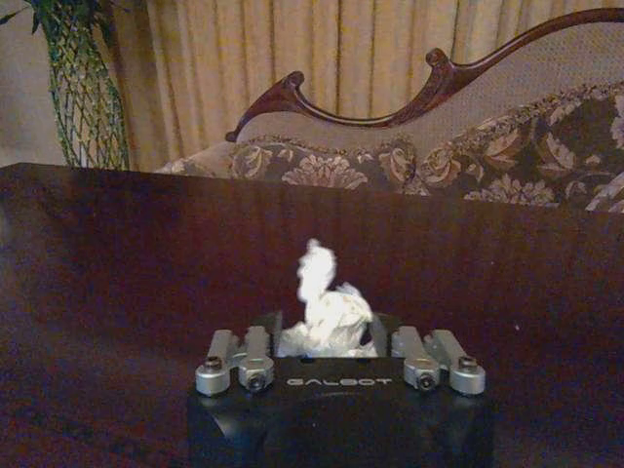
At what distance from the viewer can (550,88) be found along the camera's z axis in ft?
4.172

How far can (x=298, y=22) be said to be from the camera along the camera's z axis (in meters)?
1.988

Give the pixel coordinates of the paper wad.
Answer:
(328, 312)

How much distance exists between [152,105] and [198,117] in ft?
1.064

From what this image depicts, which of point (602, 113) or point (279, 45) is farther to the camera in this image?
point (279, 45)

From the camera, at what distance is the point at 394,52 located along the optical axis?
192.7cm

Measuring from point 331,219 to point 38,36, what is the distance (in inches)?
109.58

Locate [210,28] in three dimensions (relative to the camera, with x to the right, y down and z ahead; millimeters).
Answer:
(-550, -1175, 2138)

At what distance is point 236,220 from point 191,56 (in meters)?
2.206

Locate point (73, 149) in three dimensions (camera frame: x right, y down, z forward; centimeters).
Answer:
(-119.8, -44.5, 193.6)

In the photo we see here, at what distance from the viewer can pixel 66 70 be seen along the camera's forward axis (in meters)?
1.716

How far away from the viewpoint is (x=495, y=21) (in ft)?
5.666

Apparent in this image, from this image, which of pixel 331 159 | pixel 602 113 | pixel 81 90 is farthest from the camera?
pixel 81 90

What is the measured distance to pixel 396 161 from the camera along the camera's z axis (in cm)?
139.0

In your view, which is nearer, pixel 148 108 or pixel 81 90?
pixel 81 90

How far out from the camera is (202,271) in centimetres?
29.5

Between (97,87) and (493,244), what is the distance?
6.621 ft

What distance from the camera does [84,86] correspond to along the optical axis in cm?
178.8
